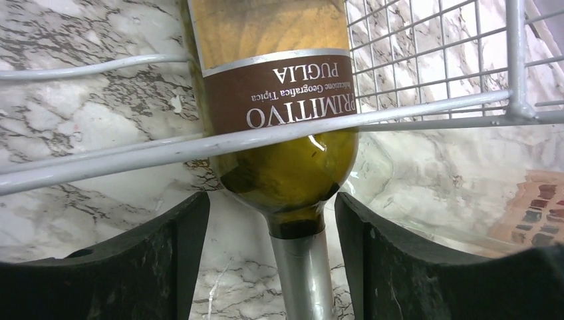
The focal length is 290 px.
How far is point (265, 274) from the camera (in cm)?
19.4
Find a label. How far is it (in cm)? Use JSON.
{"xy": [288, 87], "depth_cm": 10.5}
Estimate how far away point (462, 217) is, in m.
0.30
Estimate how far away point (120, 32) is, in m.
0.15
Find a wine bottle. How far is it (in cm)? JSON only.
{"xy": [271, 69], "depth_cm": 10.4}
